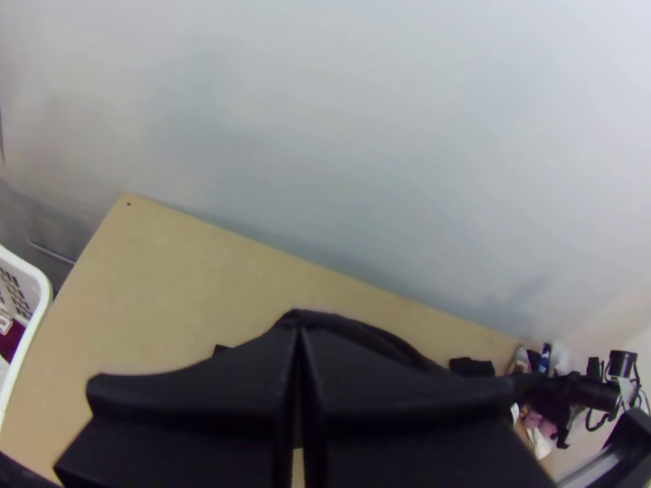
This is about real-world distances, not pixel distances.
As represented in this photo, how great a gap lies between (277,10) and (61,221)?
26.70 inches

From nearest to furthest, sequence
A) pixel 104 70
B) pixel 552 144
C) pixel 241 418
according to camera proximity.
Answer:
pixel 241 418
pixel 104 70
pixel 552 144

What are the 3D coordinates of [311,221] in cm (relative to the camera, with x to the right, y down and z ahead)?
(-2.5, -3.9, 55.3)

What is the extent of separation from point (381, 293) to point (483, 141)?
360 millimetres

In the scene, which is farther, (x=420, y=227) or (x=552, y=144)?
(x=420, y=227)

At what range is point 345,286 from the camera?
598mm

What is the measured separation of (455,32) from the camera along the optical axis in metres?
0.301

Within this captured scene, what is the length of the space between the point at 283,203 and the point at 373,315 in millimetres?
272

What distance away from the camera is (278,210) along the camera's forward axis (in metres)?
0.533

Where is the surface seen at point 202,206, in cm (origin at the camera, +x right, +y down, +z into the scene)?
(-21.9, -6.9, 52.8)

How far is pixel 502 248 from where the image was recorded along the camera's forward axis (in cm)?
58.8

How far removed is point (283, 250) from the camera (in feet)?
1.994

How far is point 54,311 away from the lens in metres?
0.313

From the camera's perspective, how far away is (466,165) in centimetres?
45.3

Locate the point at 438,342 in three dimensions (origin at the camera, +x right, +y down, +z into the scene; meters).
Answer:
(0.249, 0.212, 0.622)

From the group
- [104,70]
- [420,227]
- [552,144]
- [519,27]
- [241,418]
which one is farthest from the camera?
[420,227]

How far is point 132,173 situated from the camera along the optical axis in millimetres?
468

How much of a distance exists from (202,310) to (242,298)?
0.070 meters

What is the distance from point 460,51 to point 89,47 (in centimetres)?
51.7

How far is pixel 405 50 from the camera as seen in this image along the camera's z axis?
1.076 ft

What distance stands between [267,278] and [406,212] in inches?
10.53

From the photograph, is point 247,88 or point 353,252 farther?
point 353,252
